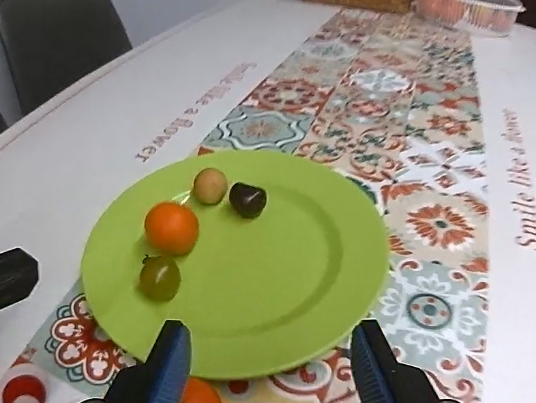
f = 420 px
Query: Looking at the picture, what's the actual width of the green fruit at (160, 278)? Answer in cm.
Result: Around 2.8 centimetres.
Query: I need the actual distance from the green fruit at (160, 278) to the green plate at (273, 287), not the on-screen one. Answer in cm.
Result: Around 7.5 centimetres.
